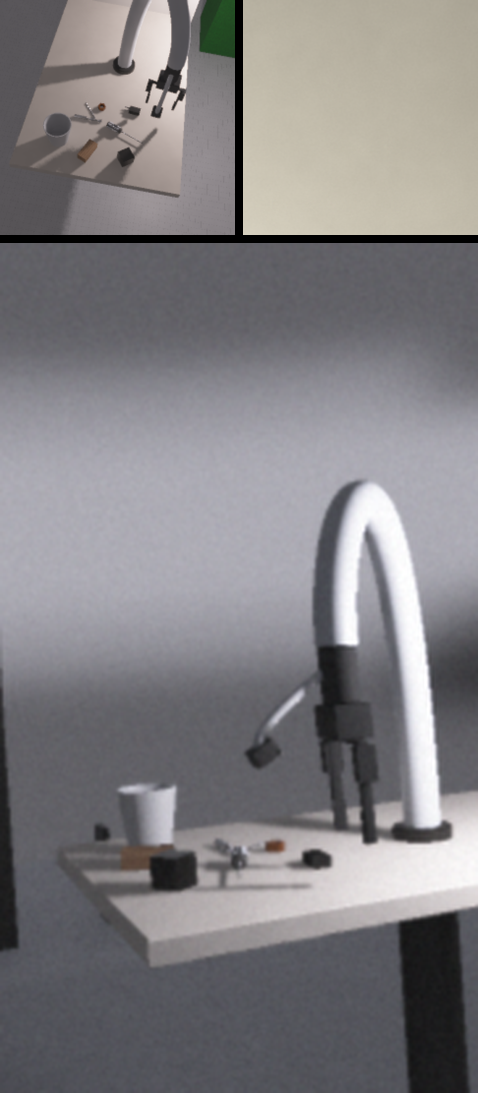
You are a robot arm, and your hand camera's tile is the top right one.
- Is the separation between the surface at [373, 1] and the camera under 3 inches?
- nope
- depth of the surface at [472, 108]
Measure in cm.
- I'd say 17.4 centimetres.
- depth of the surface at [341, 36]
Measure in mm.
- Estimated at 162 millimetres.
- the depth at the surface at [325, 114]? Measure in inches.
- Around 6.9 inches.
